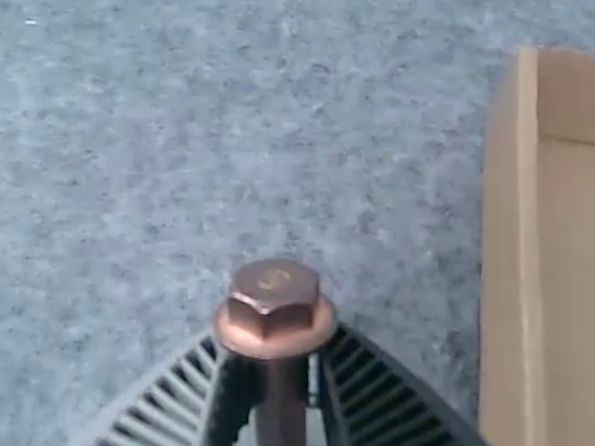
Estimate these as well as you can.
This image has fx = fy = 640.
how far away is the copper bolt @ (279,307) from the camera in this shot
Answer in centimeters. About 9.8 centimeters
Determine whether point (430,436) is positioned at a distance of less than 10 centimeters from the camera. Yep
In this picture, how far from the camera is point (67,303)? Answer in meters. About 0.193 meters
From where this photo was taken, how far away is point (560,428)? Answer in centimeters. About 17.8 centimeters
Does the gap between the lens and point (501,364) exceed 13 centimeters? Yep
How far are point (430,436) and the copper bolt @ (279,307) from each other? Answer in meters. About 0.029 meters
